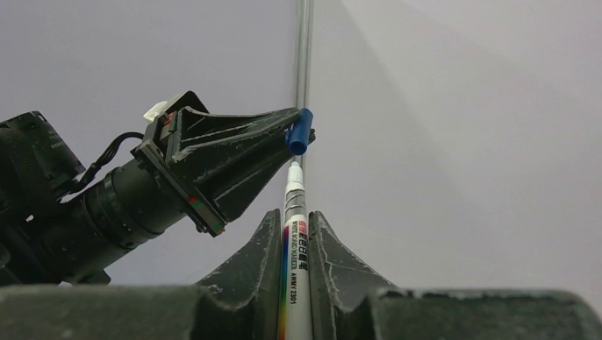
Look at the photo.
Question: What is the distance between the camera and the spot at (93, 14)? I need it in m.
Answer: 0.792

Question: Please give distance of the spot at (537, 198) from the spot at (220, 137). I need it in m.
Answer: 0.625

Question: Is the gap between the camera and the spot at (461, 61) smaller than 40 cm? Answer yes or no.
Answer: No

